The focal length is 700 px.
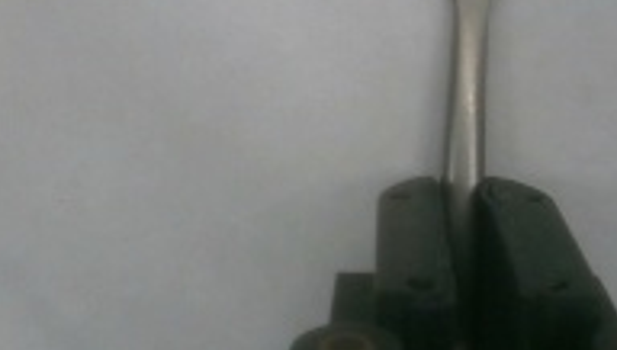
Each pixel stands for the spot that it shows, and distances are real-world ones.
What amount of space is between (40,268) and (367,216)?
0.184 ft

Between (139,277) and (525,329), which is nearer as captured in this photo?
(525,329)

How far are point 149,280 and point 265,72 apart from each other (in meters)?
0.040

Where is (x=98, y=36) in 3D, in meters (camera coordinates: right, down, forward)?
(-0.034, -0.022, 0.119)

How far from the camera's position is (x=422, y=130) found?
0.355 feet

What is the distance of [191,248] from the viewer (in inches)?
4.66

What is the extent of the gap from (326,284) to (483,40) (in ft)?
0.152

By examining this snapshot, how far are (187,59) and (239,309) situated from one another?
42 mm

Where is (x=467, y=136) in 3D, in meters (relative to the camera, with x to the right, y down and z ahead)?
(0.024, -0.006, 0.103)

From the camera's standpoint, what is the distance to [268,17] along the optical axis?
114mm

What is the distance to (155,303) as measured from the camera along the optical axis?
120 mm

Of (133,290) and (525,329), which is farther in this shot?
(133,290)

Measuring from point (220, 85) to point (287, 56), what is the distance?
0.012 m

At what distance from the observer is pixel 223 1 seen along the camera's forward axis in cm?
11.5

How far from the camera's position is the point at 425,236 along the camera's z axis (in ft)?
0.261

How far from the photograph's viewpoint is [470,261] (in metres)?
0.088

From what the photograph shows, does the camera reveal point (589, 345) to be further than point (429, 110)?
No

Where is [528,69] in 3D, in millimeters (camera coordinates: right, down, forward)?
(35, -17, 106)

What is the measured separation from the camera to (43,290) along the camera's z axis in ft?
0.405

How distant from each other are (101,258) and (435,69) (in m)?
0.063

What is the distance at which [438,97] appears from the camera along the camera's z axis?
109mm
